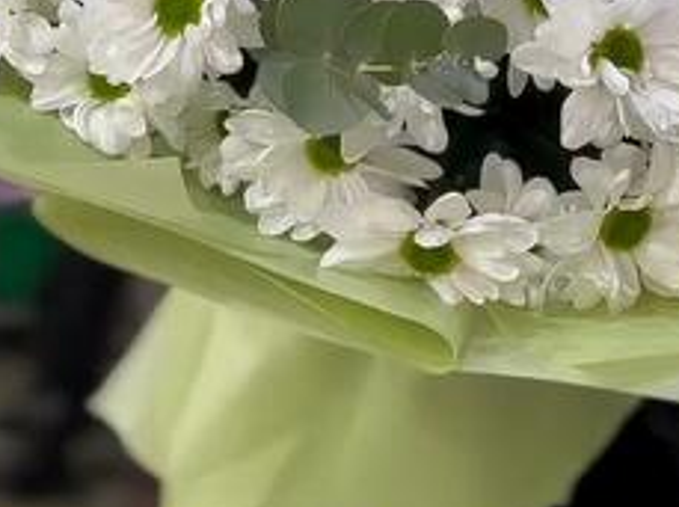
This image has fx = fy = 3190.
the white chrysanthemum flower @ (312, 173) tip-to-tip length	0.06m
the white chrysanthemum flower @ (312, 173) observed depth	0.93m
